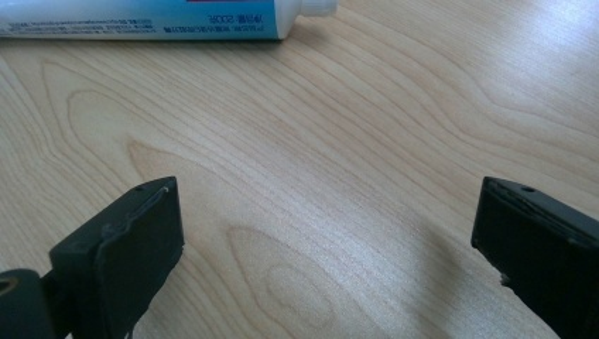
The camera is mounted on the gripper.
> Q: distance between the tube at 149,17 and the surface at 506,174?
It's about 16.6 centimeters.
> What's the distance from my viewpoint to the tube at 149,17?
Estimated at 13.6 centimeters.
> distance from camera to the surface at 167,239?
Approximately 7.7 centimeters.
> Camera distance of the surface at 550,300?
6.7 centimeters, roughly.
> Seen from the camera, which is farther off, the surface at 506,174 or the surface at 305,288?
I'd go with the surface at 506,174.
